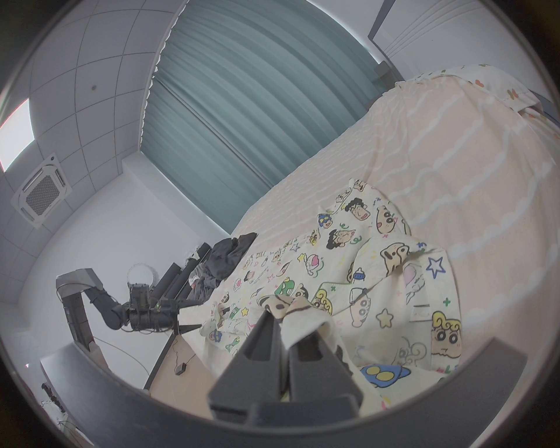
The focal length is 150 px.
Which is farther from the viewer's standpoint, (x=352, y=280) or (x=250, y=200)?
(x=250, y=200)

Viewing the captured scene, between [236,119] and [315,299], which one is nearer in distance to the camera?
[315,299]

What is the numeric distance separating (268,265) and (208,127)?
1971mm

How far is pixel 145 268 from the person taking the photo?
1947mm

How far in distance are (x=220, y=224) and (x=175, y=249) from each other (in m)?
0.956

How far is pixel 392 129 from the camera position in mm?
341

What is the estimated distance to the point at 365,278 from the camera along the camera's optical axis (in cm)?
18.4

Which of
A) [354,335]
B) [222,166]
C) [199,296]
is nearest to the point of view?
[354,335]

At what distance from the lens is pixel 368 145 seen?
465mm

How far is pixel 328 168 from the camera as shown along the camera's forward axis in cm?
67.5

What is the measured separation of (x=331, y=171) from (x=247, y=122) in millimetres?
1374

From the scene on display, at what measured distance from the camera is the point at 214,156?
185.6cm

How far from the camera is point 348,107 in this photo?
111.8 centimetres

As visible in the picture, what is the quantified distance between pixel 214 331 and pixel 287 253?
0.312 metres

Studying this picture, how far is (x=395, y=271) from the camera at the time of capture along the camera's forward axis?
15.7 cm

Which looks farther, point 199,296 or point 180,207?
point 180,207

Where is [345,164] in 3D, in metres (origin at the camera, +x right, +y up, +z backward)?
(0.264, 0.240, -0.555)

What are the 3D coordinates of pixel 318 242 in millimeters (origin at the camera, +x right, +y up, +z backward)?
(82, -40, -315)

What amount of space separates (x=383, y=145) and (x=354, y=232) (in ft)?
1.053

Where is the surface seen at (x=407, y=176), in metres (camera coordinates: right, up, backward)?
(0.257, 0.096, -0.239)

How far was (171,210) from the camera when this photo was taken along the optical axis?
7.737 feet

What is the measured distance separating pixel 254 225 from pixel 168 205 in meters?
2.320

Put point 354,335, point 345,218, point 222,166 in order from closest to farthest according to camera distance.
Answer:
point 354,335 < point 345,218 < point 222,166
